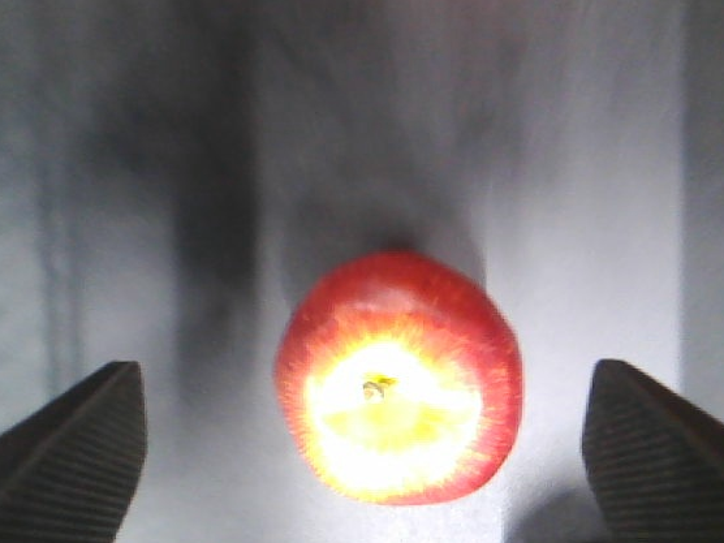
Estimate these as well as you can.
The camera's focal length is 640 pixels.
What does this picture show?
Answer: A round, red, apple-like fruit with a bright glare on it sits on a grey surface, with two dark gripper fingers at the lower sides.
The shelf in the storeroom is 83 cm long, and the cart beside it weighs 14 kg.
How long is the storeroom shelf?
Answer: 83 cm
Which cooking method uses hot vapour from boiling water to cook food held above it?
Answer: Steaming
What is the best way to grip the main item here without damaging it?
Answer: Gently, around its sides
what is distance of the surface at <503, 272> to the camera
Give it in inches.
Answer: I'd say 9.6 inches.
